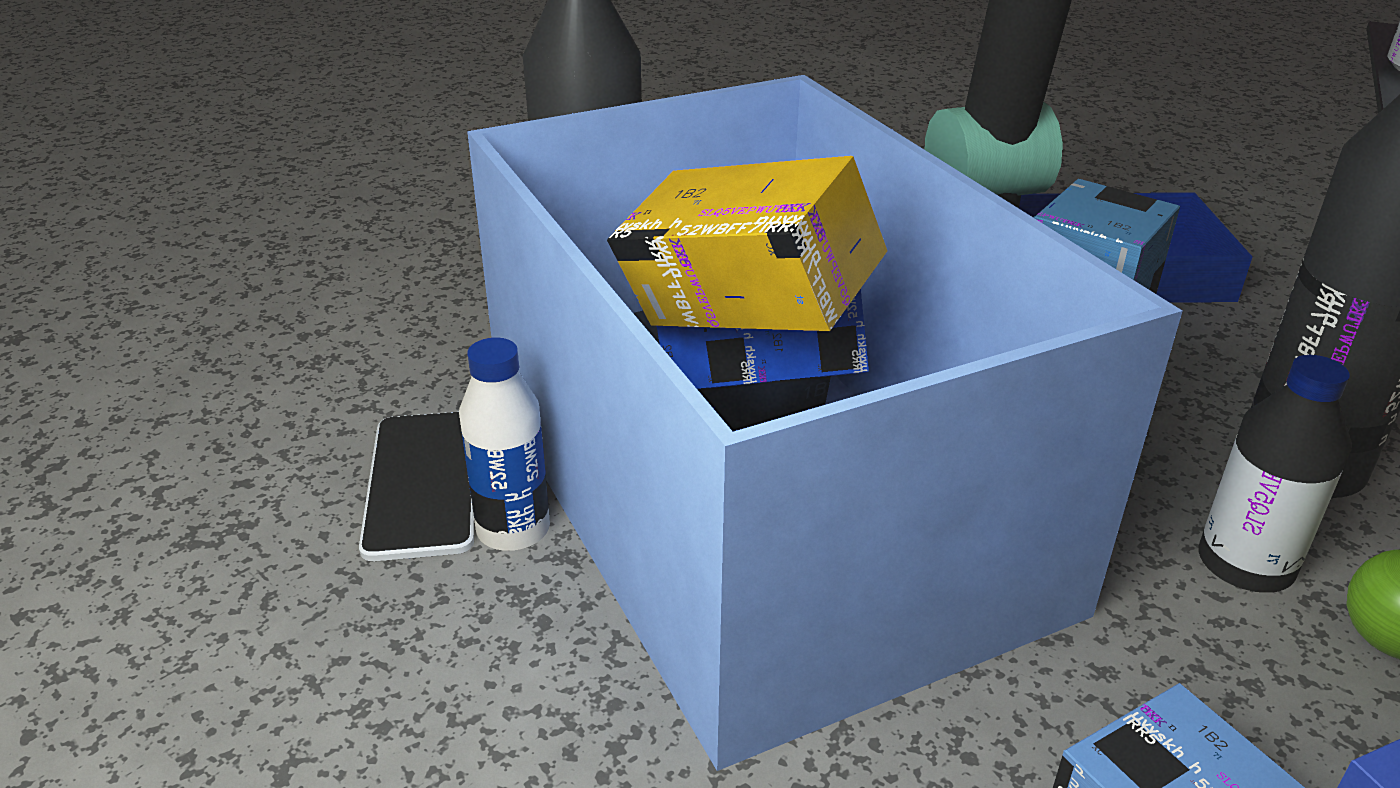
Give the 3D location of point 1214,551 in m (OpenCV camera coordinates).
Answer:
(0.330, 0.101, 0.729)

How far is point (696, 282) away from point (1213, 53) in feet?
4.027

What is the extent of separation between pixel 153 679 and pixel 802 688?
14.74 inches

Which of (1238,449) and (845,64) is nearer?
(1238,449)

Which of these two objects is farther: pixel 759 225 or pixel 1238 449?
pixel 1238 449

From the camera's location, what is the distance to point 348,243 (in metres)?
1.097

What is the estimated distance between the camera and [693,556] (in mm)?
556

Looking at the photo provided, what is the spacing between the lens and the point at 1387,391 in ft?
2.445

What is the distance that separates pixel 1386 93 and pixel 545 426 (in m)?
0.684

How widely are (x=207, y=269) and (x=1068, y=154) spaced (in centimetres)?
91.5

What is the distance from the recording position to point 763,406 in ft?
2.776

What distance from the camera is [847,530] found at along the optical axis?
21.63 inches

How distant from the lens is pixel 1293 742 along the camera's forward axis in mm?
627

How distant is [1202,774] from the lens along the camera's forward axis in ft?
1.847

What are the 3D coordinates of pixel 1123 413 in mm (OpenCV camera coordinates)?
(224, 10, 601)

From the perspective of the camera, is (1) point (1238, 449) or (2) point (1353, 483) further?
(2) point (1353, 483)

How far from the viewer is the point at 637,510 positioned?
0.622m
